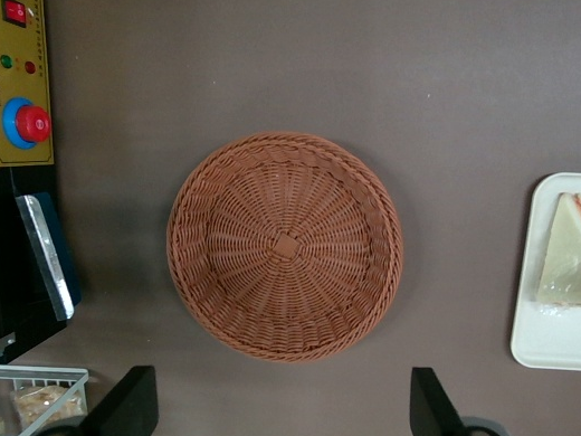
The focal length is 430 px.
What depth does the camera see the spot at (287, 307) at in centimetres?
59.1

Point to any tray.
(562, 341)

Report the depth value at the spot at (73, 303). Measure in centimetres.
54.3

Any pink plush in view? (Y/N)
N.

Measure how far the spot at (494, 320) and the basket @ (284, 247) are from each other. Measure in centimetres.
30.1

